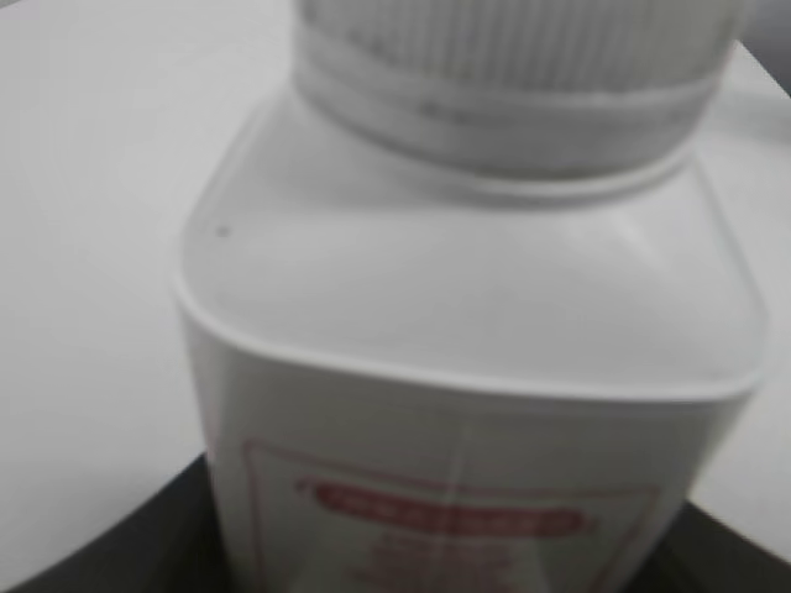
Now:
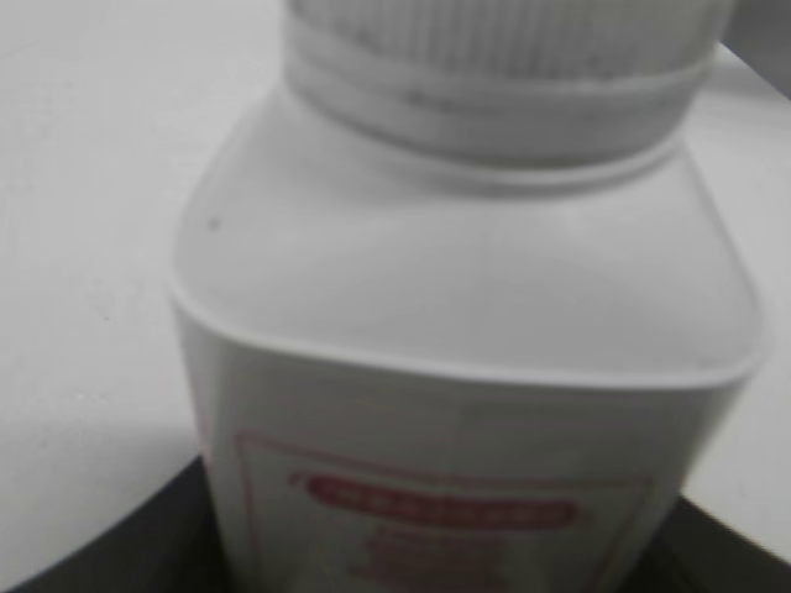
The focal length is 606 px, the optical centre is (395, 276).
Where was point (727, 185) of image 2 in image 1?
[759, 217]
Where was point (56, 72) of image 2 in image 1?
[240, 77]
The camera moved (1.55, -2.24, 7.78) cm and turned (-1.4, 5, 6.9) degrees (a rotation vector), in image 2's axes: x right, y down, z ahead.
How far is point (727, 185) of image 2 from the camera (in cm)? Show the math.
Match in image 1: (759, 217)
Lens distortion: small
With the camera's turn undone = (759, 217) rotated by (1.4, -5, -6.9) degrees = (682, 167)
Disparity in x = 682 − 727 = -45 px
Pixels from centre = 682 − 395 = 287 px
Depth = (focal length × move right − pixels from centre × move ahead) ÷ disparity = (606 × 1.55 − 287 × 7.78) ÷ (-45) = (939.3 − 2232.86) ÷ (-45) = -1293.56 ÷ (-45) = 28.7 cm
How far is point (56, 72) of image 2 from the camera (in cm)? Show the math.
Match in image 1: (240, 77)
Lens distortion: small
With the camera's turn undone = (240, 77) rotated by (1.4, -5, -6.9) degrees = (156, 79)
Disparity in x = 156 − 56 = 100 px
Pixels from centre = 156 − 395 = -239 px
Depth = (focal length × move right − pixels from centre × move ahead) ÷ disparity = (606 × 1.55 − (-239) × 7.78) ÷ 100 = (939.3 − (-1859.42)) ÷ 100 = 2798.72 ÷ 100 = 28.0 cm
